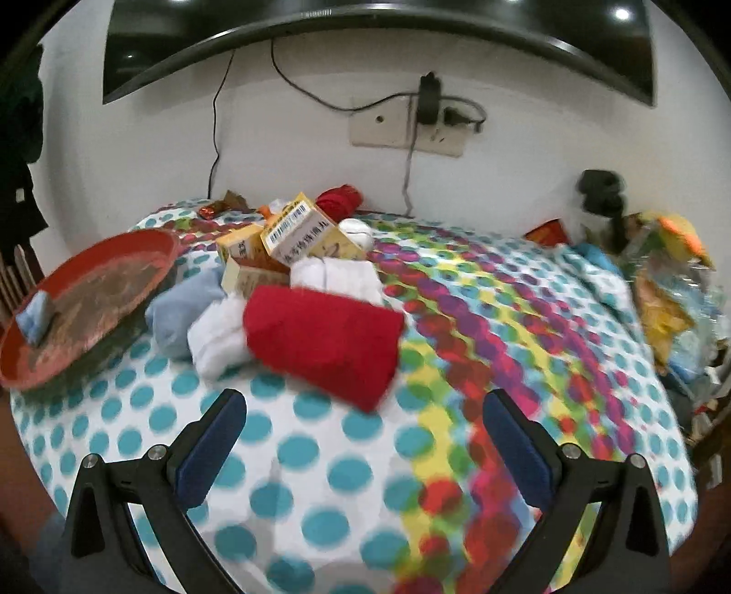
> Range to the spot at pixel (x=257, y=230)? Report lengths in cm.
26.7 centimeters or so.
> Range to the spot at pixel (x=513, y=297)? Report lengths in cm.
28.0 centimeters or so.
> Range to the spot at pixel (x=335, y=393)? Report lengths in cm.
17.0 centimeters or so.
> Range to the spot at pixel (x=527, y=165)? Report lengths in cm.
34.2 centimeters or so.
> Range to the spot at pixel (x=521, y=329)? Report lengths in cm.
23.9 centimeters or so.
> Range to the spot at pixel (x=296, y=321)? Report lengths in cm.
16.7 centimeters or so.
